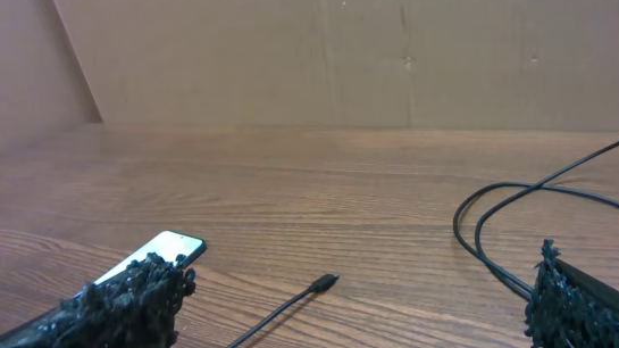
Q1. Would moving the gripper 500 millimetres in its pointing direction leave it still before the smartphone at pixel column 173, row 243?
A1. no

Q2. Is the smartphone at pixel column 173, row 243 right of the gripper or left of it?
A2. left

